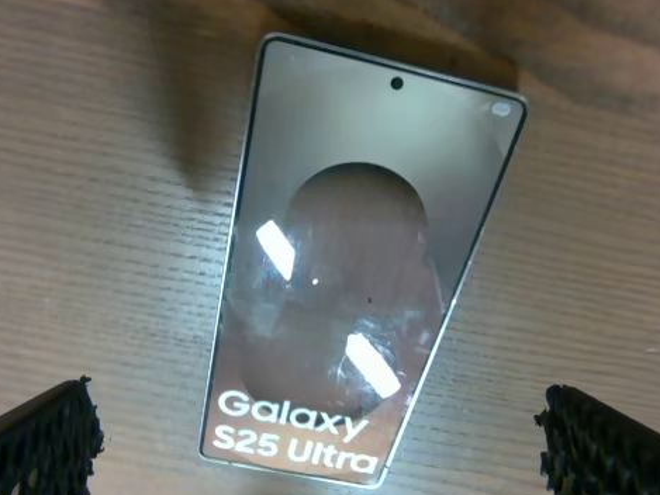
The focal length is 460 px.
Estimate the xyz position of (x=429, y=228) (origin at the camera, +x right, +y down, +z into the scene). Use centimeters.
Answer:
(3.2, -0.6, 14.8)

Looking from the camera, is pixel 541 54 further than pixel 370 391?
No

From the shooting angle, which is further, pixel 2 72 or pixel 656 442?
pixel 2 72

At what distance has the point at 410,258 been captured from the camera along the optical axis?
0.502 ft

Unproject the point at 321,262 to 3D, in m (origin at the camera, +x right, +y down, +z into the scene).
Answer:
(-0.003, 0.005, 0.153)

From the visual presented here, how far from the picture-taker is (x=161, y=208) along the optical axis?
0.15 metres

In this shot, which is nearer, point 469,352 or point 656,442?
point 656,442

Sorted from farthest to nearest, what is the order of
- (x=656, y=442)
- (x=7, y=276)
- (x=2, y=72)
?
(x=7, y=276), (x=2, y=72), (x=656, y=442)

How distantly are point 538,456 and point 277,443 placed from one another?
4.49 inches

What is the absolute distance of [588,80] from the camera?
13.5cm

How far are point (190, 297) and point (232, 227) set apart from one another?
0.04 m

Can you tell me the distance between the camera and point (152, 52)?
0.426ft

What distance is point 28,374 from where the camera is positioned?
6.78 inches

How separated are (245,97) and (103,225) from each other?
64 millimetres

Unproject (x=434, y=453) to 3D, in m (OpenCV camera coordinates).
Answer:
(0.045, 0.089, 0.197)

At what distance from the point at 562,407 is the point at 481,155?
7.5 cm

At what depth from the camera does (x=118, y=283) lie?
6.28 inches

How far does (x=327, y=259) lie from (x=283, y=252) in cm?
1.5

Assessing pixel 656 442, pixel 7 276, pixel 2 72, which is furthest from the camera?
pixel 7 276

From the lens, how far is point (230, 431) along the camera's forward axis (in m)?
0.18

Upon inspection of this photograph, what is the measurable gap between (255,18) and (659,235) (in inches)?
5.90

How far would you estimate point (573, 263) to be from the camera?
16.0cm

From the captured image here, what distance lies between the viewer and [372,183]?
142 mm
